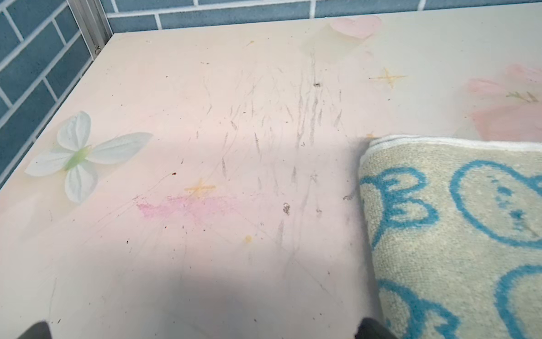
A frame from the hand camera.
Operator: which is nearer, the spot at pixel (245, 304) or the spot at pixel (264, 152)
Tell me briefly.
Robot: The spot at pixel (245, 304), it seems.
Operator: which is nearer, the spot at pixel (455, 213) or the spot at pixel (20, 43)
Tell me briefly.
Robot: The spot at pixel (455, 213), it seems.
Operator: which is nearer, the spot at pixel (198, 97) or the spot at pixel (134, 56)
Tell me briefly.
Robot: The spot at pixel (198, 97), it seems.
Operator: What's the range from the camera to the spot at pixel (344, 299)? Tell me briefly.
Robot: 18.3 cm, roughly.
